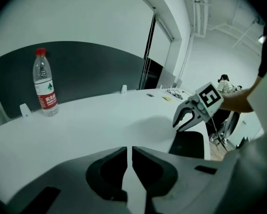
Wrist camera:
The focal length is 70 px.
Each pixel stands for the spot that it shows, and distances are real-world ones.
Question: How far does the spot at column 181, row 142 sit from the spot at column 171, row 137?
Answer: The distance is about 3.8 cm.

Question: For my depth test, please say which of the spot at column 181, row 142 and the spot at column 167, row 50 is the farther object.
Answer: The spot at column 167, row 50 is the more distant one.

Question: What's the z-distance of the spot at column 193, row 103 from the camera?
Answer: Estimated at 21.7 cm.

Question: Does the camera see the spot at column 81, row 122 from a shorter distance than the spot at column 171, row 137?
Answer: yes

